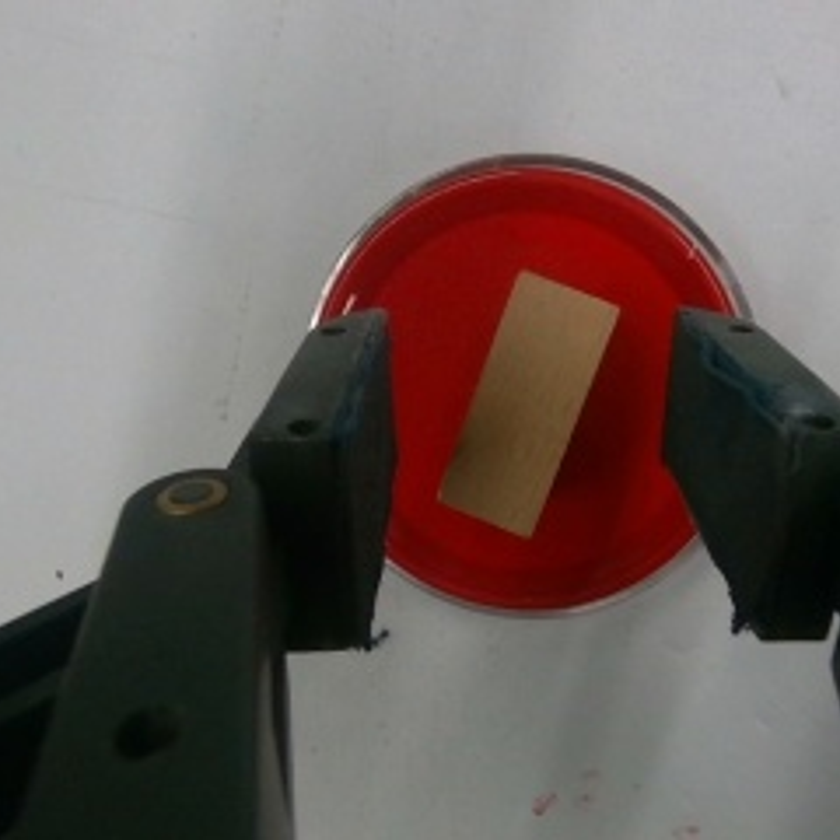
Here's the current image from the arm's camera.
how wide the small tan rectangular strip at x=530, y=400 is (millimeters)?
15 mm
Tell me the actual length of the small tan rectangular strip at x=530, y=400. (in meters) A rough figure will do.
0.03 m
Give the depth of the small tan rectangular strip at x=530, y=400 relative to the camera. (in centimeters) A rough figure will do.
11 cm
